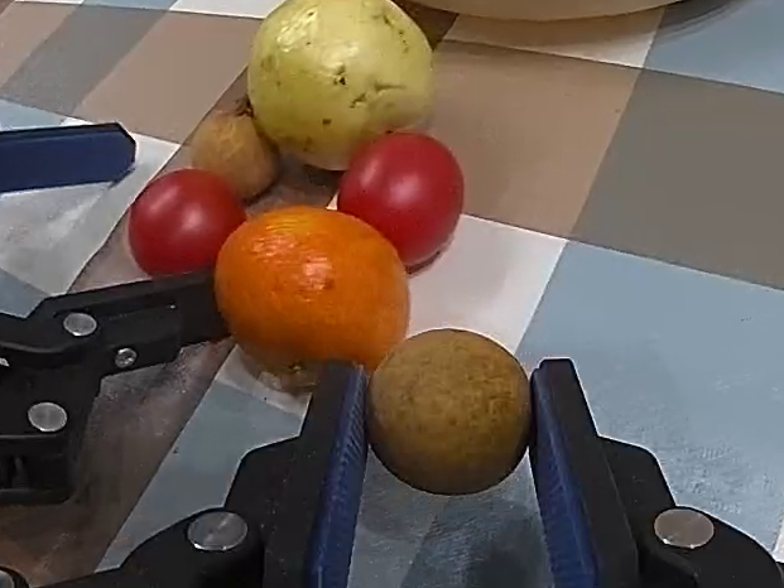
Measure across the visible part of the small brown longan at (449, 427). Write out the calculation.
Physical size: about 2.8 cm
Edges: (449, 328), (449, 495)
Size in pixels = 495 - 328 = 167 px
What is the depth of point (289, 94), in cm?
21.1
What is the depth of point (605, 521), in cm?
8.1
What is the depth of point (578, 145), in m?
0.233
